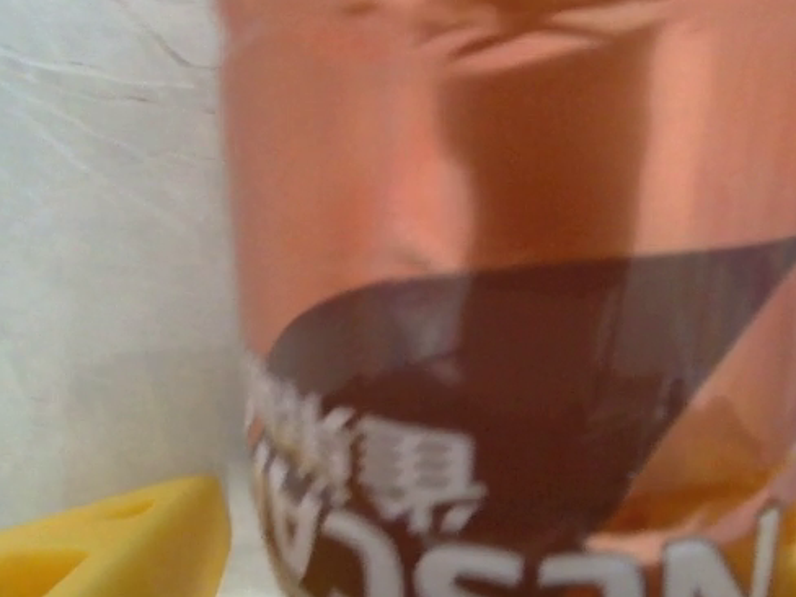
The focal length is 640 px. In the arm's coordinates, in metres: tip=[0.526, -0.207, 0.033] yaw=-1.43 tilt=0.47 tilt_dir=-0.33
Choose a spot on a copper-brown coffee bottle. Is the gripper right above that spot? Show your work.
Copper-brown coffee bottle: pixel (539, 248)
Where the gripper would land: (441, 488)
Error right in the image ~ 0.009 m
Error up in the image ~ 0.038 m
Image right, in the arm's axes = (cos(yaw), sin(yaw)) = (cos(-1.43), sin(-1.43)) = (0.140, -0.990)
Image up, in the arm's axes = (-sin(yaw), cos(yaw)) = (0.990, 0.140)
Move = error right * image right + error up * image up = 0.009 * (0.140, -0.990) + 0.038 * (0.990, 0.140) = (0.039, -0.004) m
New position = tip + move = (0.526, -0.207) + (0.039, -0.004) = (0.565, -0.211) m
Distance to move = sqrt(0.039**2 + (-0.004)**2) = 0.039 m
Lined up (within 0.02 m)? 0.039 >= 0.02, so no
